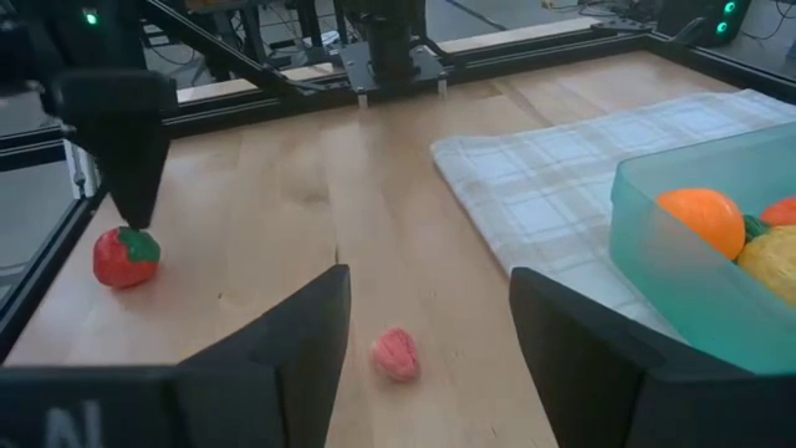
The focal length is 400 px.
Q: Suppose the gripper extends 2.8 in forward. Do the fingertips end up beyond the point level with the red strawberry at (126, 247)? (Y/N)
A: N
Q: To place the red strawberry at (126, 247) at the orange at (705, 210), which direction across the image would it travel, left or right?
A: right
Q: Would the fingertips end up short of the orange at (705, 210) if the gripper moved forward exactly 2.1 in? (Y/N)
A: Y
